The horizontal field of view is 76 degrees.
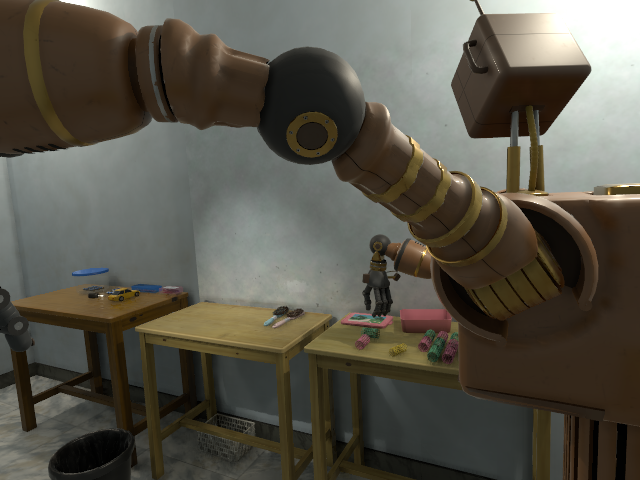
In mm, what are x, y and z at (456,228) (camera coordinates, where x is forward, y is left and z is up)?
(423, -142, 12)

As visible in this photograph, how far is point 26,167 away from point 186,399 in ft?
6.727

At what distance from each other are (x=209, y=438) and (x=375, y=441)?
950mm

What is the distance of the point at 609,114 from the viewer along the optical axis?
136.4cm

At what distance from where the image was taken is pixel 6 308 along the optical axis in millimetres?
393

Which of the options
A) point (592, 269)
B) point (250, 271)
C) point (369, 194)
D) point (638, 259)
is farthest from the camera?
point (250, 271)

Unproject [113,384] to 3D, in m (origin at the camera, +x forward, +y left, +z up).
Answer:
(1.989, 1.008, -0.705)

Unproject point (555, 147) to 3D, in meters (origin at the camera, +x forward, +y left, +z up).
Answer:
(1.444, -0.835, 0.328)

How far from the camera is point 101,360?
2.845 m

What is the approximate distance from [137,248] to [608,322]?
2498mm

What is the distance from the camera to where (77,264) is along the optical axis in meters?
2.823

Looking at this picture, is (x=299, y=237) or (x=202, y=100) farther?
(x=299, y=237)

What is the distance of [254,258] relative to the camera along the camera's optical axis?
6.850 feet

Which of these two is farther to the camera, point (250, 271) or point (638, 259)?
point (250, 271)

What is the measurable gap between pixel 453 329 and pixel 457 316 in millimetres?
1091

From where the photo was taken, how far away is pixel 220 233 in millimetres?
2165

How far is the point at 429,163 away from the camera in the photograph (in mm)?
401

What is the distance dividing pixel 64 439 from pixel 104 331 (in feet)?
2.886

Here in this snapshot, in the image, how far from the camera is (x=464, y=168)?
5.206 ft

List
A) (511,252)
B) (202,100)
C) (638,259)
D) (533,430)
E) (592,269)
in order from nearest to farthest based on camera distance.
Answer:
(202,100)
(511,252)
(592,269)
(638,259)
(533,430)

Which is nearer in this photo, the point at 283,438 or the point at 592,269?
the point at 592,269

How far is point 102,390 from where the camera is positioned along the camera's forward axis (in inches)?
112.00

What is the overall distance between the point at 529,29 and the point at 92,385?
3164mm
